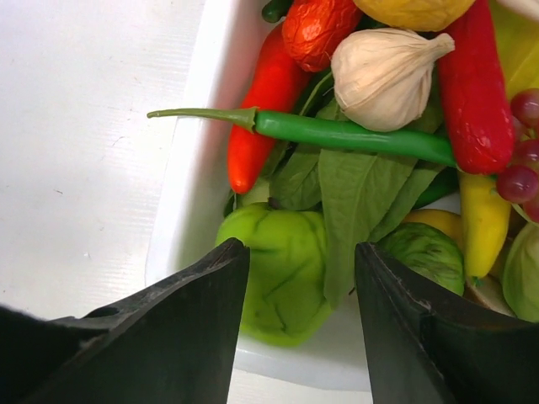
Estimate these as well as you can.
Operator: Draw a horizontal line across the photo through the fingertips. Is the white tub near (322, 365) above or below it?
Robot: below
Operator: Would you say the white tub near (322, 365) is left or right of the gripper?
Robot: right
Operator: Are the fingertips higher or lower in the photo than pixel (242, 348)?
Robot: higher
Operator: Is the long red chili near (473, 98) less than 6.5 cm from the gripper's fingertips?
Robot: no
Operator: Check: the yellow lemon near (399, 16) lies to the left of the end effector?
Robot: no
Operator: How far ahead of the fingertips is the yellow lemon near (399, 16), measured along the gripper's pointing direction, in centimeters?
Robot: 7 cm
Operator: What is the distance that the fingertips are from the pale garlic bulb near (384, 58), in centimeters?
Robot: 8 cm
